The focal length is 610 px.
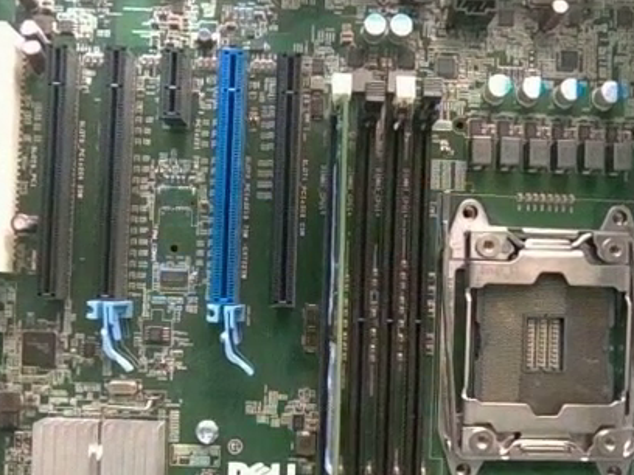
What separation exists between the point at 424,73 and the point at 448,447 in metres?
0.139

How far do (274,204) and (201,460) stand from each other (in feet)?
0.319

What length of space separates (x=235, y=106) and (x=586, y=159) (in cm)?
12.9

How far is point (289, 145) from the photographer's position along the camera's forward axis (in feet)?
0.733

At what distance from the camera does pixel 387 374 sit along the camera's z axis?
22.0 cm

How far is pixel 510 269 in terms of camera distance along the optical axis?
8.60 inches

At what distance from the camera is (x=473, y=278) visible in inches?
8.61

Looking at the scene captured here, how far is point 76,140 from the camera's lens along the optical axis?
0.228 m

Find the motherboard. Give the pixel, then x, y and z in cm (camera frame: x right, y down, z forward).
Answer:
(181,418), at (-5.0, 6.6, 21.9)

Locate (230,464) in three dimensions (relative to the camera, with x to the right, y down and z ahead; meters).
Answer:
(-0.031, 0.083, 0.218)

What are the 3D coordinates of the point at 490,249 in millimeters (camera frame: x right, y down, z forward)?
(63, 4, 223)

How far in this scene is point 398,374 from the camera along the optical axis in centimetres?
21.9

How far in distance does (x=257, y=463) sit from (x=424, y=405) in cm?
6.5

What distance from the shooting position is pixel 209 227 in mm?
226

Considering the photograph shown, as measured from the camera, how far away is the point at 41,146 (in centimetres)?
22.7
